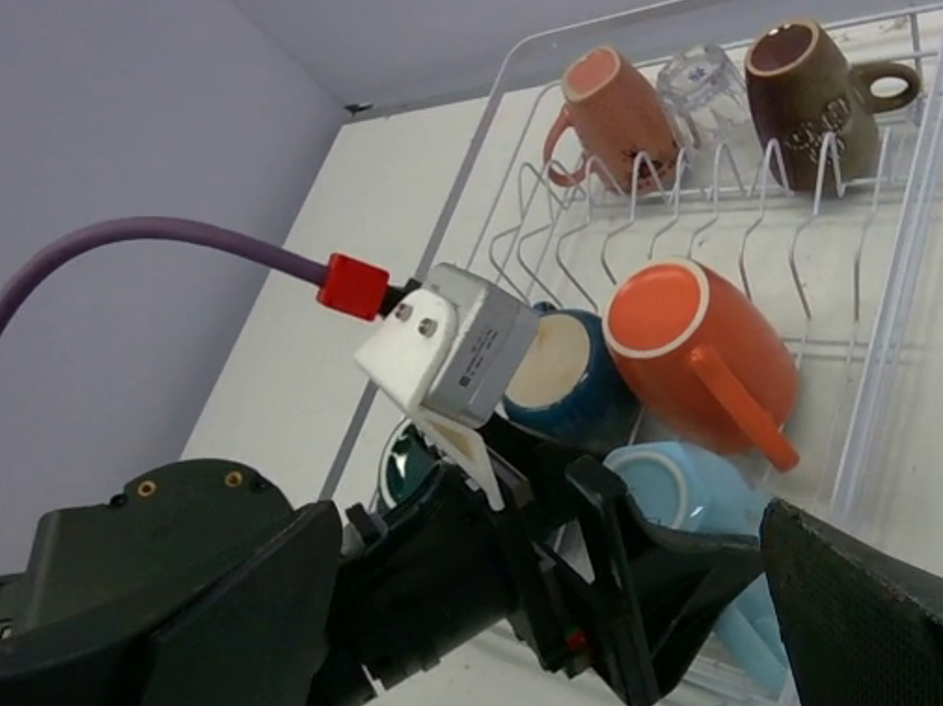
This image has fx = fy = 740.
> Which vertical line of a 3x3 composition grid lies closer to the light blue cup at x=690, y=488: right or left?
right
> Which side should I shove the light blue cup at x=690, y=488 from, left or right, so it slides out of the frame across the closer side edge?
left
